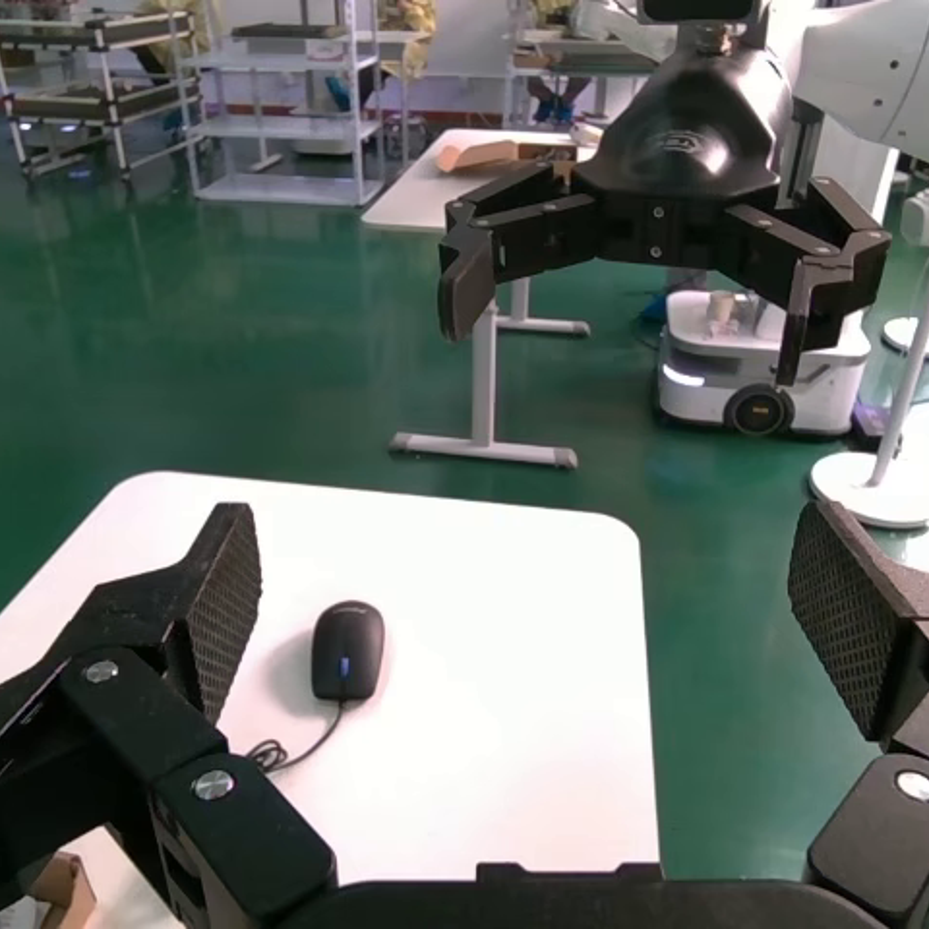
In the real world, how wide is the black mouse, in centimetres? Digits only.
5.6

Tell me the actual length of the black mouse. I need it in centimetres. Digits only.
8.0

